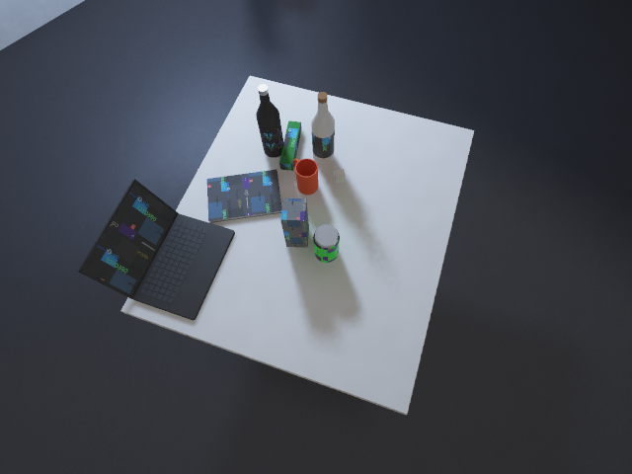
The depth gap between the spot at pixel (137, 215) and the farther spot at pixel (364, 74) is 1.30 metres.
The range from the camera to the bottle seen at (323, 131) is 1.34 metres.
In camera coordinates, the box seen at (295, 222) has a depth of 1.21 metres.
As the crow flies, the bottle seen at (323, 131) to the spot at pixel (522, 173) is 1.43 metres.
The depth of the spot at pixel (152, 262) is 1.35 metres.
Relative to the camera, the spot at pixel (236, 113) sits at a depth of 1.62 metres.
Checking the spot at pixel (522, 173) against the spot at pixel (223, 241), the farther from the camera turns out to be the spot at pixel (522, 173).
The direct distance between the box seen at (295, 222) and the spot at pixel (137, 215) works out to 0.50 metres.
